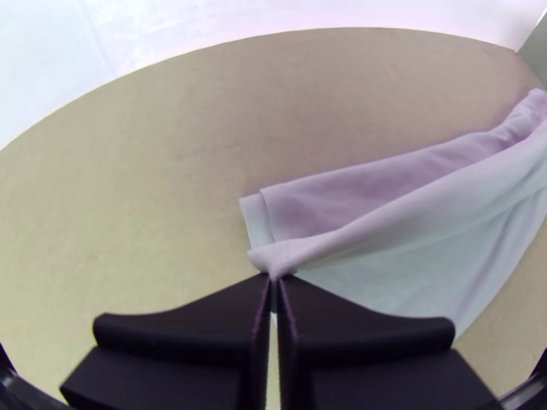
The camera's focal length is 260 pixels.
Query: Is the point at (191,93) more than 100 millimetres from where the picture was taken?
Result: yes
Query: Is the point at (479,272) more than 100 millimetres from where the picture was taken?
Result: yes
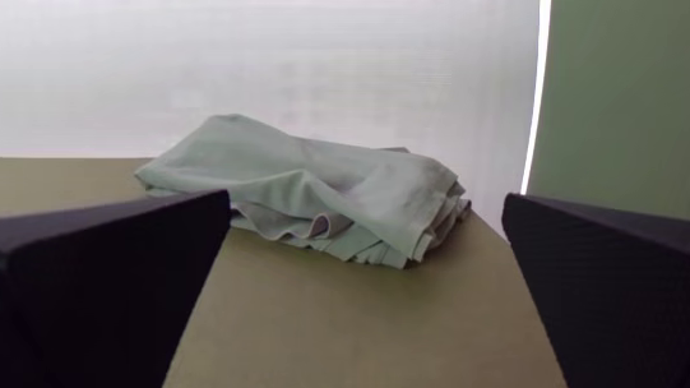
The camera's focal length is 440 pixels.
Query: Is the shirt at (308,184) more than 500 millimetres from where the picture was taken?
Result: no
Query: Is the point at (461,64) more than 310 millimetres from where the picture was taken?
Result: yes
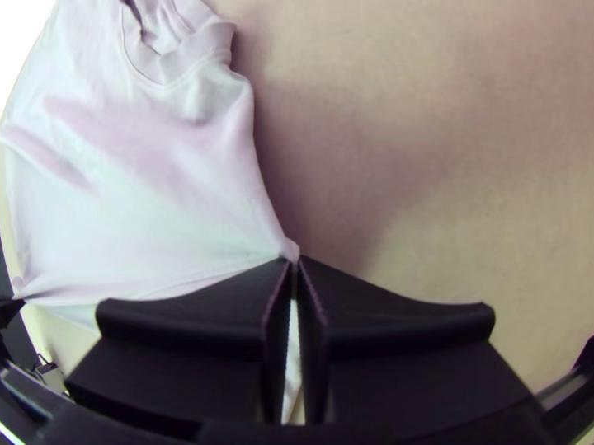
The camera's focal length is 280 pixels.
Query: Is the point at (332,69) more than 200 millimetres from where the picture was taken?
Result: no
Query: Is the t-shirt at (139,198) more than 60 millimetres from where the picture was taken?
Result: yes
